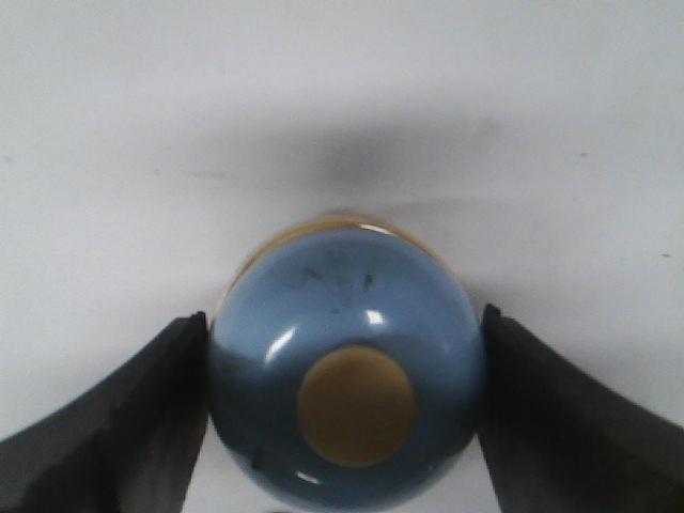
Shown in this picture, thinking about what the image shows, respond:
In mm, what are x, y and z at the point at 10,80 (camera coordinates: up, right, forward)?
(42, -92, 146)

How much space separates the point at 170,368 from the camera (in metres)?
0.093

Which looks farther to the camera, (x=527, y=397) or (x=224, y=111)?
(x=224, y=111)

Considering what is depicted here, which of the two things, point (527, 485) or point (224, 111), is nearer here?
point (527, 485)

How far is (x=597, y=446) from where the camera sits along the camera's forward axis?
72mm

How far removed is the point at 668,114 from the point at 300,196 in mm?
112

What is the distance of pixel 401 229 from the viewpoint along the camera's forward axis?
15.4cm

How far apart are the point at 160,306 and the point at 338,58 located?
0.287ft

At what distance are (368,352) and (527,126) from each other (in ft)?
0.320

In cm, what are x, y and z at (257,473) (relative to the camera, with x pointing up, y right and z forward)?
(-4.3, -1.5, 9.5)

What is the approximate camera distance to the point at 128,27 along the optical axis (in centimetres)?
14.7

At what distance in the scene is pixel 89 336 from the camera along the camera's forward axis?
150 mm

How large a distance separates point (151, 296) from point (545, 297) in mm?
116

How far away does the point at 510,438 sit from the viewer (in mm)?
99

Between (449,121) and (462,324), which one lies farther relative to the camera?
(449,121)

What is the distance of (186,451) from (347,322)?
1.66 inches

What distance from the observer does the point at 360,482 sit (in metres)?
0.092

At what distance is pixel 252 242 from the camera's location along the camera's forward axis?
152mm

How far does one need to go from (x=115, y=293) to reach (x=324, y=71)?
0.087 metres

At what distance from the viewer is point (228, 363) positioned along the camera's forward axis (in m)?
0.095

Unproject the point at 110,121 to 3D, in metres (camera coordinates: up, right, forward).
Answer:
(0.031, -0.065, 0.148)
